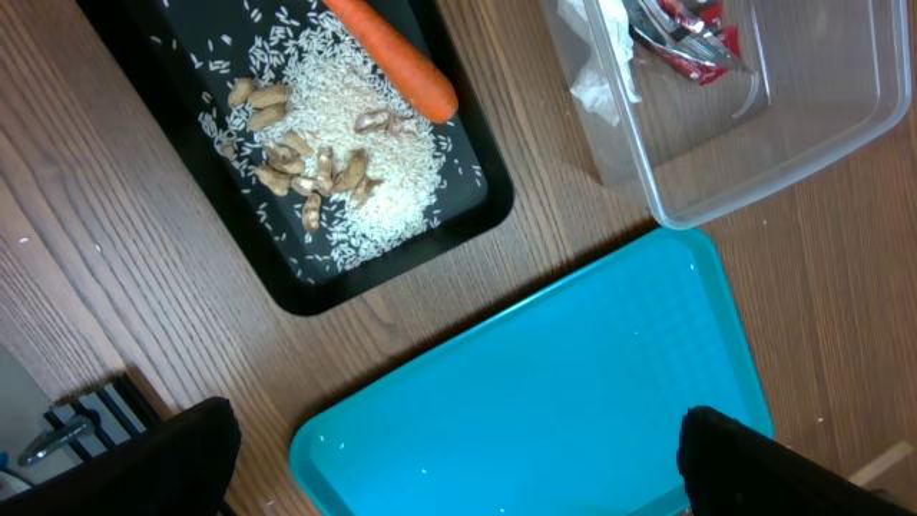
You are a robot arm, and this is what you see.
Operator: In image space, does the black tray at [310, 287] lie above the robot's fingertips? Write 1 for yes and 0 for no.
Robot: 1.
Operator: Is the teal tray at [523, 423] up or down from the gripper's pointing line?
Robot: It's down in the gripper's frame.
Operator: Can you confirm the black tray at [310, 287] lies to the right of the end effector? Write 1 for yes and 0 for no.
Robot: 0
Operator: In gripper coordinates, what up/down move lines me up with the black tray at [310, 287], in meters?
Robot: It's 0.105 meters down in the gripper's frame.
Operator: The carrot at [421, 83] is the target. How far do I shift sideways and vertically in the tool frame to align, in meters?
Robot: It's 0.026 meters to the left and 0.041 meters up in the gripper's frame.
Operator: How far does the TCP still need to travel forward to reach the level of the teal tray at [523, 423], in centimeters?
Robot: 25.0 centimeters ahead.
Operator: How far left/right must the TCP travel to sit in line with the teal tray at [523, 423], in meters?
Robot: Maybe 0.059 meters to the right.
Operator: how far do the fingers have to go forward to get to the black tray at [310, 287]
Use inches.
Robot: 9.5 inches.
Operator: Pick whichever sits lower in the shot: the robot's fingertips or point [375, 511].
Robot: In the shot, point [375, 511] appears lower than the robot's fingertips.
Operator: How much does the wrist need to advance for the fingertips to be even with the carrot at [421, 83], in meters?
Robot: Something like 0.260 meters.
